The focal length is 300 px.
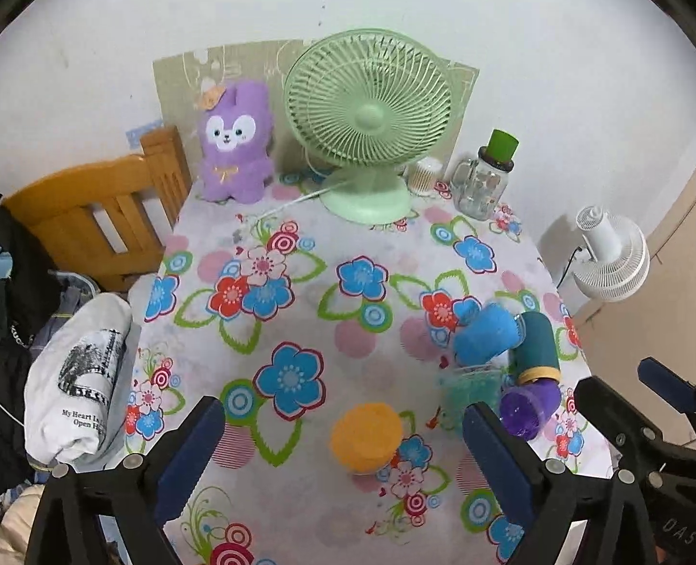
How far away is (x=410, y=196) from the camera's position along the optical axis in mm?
559

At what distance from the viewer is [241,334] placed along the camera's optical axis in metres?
0.361

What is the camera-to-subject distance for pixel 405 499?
0.257 m

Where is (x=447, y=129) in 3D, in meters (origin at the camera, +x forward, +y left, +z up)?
(0.348, -0.134, 0.210)

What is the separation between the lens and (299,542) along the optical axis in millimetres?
217

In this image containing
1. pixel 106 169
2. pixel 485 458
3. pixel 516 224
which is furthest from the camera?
pixel 516 224

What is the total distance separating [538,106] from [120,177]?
2.994ft

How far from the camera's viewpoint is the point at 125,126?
1.357 feet

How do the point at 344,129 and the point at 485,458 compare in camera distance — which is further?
the point at 344,129

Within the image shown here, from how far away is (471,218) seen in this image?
567 millimetres

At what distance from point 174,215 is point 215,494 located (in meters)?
0.557

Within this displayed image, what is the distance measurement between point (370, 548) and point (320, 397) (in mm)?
189

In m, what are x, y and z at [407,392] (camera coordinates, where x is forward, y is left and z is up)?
(0.338, -0.073, -0.132)

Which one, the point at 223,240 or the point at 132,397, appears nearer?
the point at 132,397

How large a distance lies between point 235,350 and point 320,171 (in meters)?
0.410

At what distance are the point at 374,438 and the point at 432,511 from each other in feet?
0.467

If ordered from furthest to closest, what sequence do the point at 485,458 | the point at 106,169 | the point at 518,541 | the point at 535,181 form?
the point at 535,181 > the point at 106,169 > the point at 518,541 > the point at 485,458

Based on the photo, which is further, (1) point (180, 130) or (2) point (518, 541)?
(1) point (180, 130)

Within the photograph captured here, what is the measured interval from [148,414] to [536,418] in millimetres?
464

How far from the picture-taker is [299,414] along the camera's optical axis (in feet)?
1.013

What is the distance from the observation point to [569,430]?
1.022 ft

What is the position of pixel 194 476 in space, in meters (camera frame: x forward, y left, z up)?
(0.072, 0.051, -0.062)

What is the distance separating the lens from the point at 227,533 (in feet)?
0.691
